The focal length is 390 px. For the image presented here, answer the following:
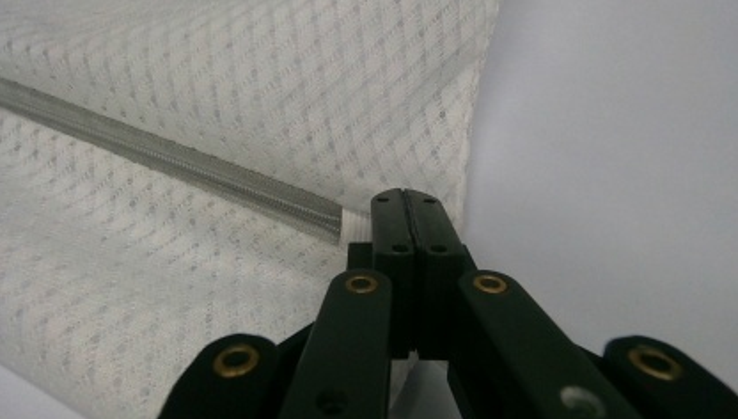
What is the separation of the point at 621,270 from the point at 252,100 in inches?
4.56

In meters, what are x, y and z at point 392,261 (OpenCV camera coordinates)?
(0.004, 0.009, 0.070)

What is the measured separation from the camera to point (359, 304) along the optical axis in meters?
0.060

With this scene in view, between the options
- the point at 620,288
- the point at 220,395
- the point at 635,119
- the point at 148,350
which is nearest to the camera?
the point at 220,395

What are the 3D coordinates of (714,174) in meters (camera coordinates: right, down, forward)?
(0.113, -0.011, 0.125)

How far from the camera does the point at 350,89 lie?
10.5 cm

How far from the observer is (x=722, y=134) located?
5.21 inches

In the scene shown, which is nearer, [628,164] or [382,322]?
[382,322]

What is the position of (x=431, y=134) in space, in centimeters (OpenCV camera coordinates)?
(1.7, -2.1, 10.6)

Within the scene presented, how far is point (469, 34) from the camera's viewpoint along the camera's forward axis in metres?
0.109

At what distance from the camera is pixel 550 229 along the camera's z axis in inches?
4.55

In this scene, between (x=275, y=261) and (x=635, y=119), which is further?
(x=635, y=119)

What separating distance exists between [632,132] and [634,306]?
62mm

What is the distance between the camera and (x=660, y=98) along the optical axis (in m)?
0.139

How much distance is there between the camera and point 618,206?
0.119m

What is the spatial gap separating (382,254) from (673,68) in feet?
0.492

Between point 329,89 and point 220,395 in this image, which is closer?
point 220,395

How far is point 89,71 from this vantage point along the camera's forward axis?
4.71 inches

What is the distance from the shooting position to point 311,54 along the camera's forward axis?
10.6 cm

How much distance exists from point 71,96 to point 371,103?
0.101m

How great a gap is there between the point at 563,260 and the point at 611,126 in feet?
0.183

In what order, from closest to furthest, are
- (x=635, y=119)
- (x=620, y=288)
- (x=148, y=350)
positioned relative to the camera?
(x=148, y=350), (x=620, y=288), (x=635, y=119)

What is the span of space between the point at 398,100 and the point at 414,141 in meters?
0.012
